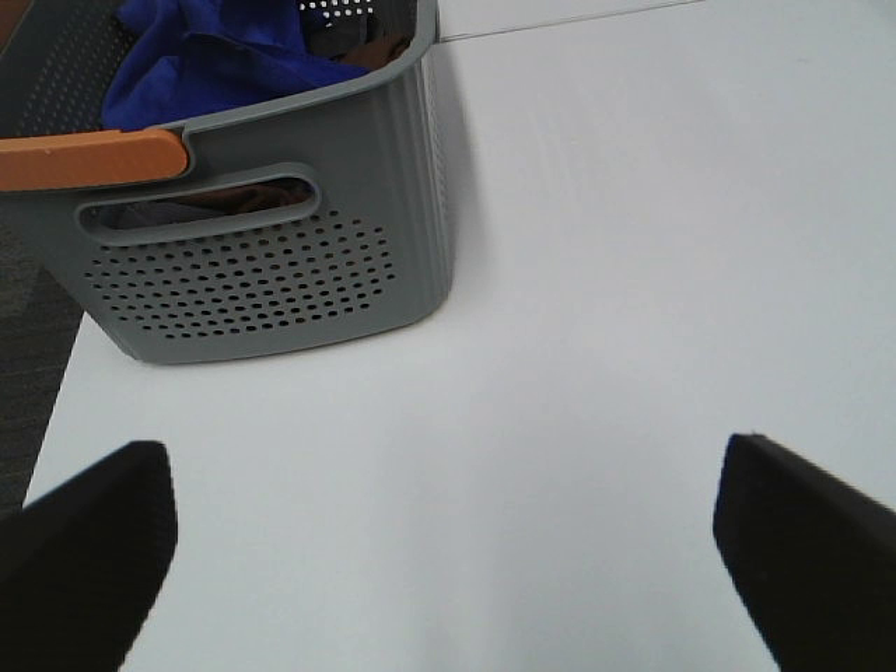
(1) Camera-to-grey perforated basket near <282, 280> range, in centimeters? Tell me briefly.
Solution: Depth: 39.7 cm.
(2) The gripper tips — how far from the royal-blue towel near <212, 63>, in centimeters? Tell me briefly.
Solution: 45.0 cm from the fingertips.
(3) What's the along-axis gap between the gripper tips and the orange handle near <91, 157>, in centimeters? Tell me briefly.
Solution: The orange handle near <91, 157> is 21.1 cm ahead.
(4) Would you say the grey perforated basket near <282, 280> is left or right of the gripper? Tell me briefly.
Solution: Hmm, left.
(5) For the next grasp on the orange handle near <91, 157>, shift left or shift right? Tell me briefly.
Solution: Easy: left.
